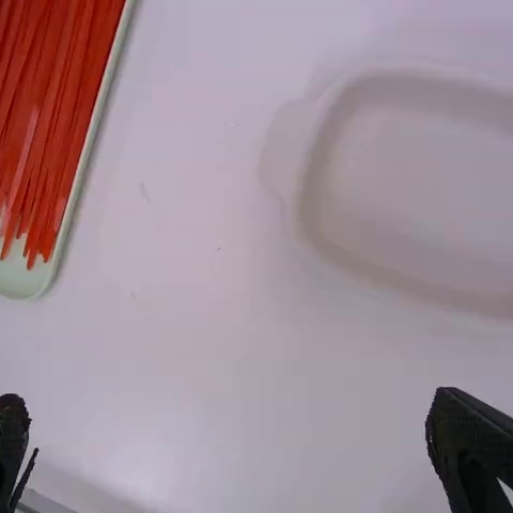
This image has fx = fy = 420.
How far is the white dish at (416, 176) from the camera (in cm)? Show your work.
Real size ~ 14.1 cm
Edges: (396, 285), (456, 70)
Apparent size = sqrt((456 - 396)**2 + (285 - 70)**2) = 223 px
Distance = focal length * real size / apparent size = 420 * 14.1 / 223 = 26.6 cm
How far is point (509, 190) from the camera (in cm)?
27.9
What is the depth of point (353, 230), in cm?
30.0
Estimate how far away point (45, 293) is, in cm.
34.9
